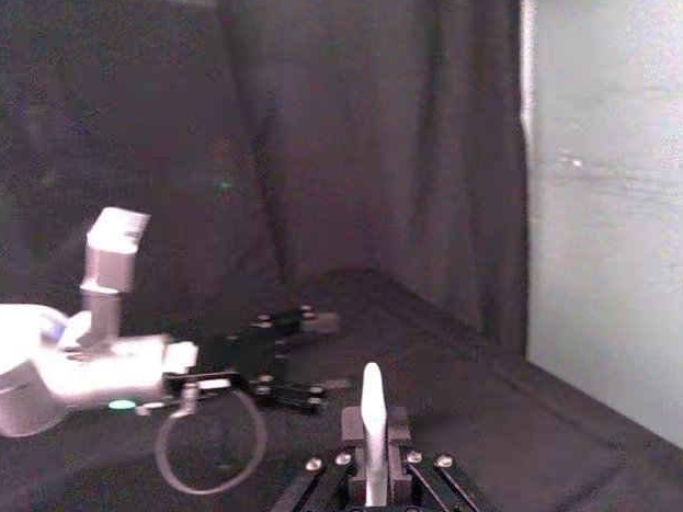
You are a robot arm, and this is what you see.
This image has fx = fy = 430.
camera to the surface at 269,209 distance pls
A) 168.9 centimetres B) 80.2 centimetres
B
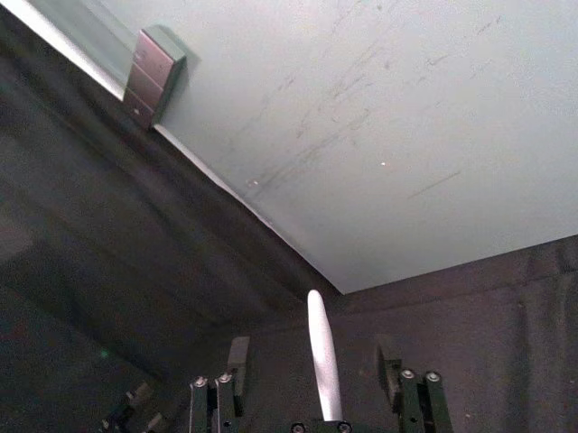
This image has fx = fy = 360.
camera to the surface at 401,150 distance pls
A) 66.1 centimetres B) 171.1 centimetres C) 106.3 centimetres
A
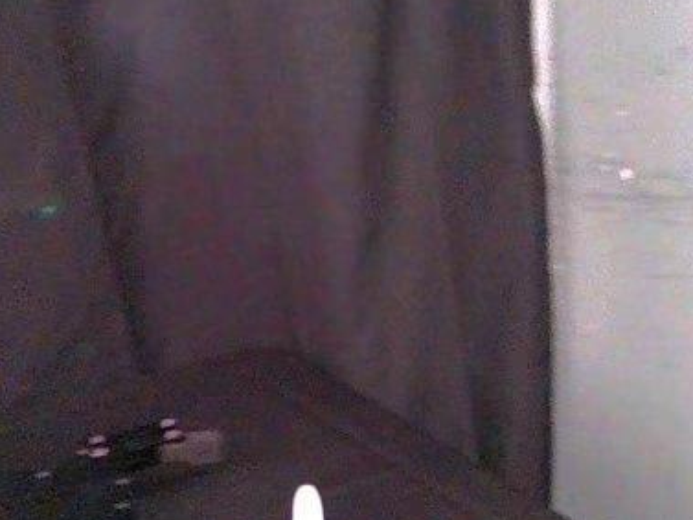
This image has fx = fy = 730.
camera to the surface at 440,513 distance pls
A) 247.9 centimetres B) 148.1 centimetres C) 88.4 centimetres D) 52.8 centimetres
D
